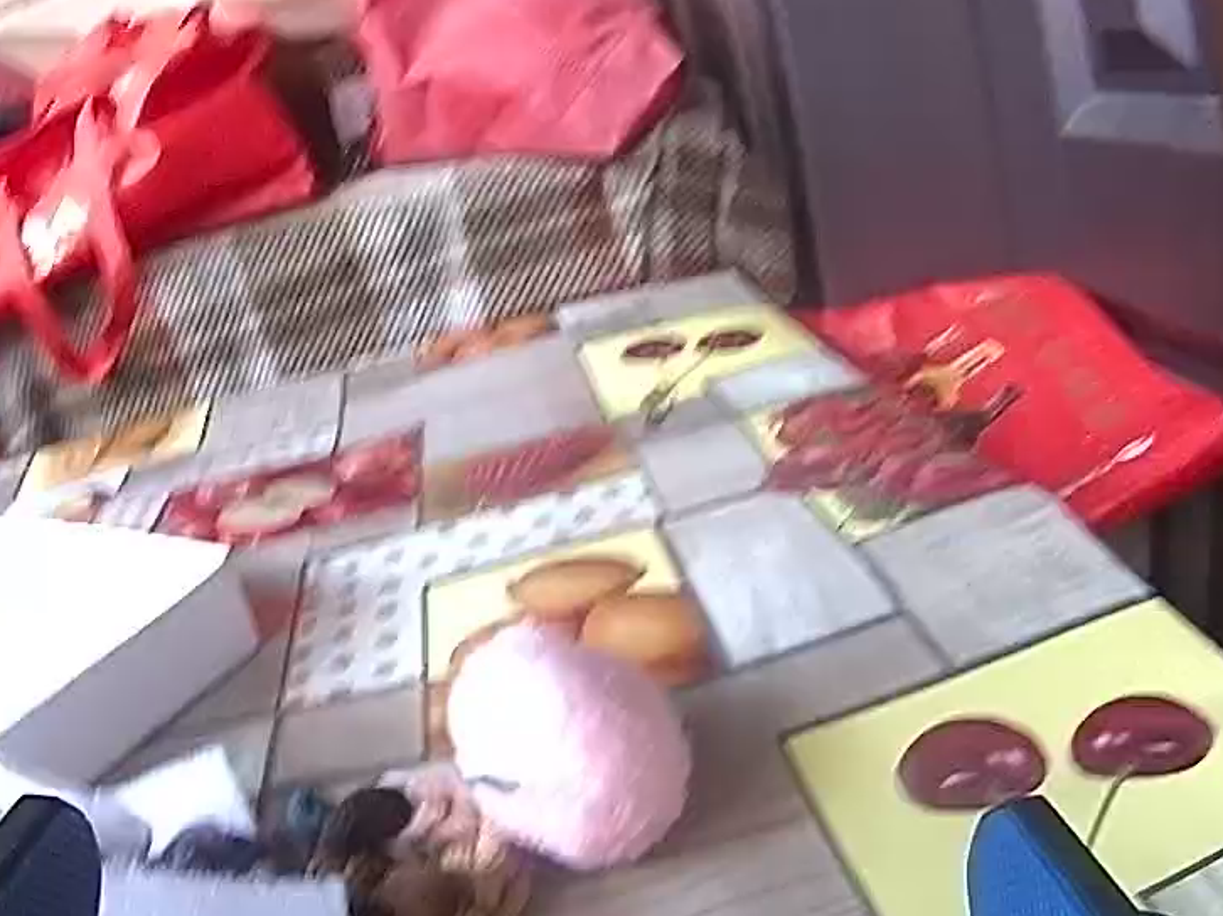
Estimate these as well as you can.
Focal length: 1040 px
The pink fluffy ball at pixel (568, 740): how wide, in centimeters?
6.4
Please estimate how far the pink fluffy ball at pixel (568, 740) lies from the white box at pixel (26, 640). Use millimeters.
338
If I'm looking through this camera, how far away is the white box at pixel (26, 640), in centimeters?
45.8
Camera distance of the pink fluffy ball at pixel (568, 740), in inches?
9.2
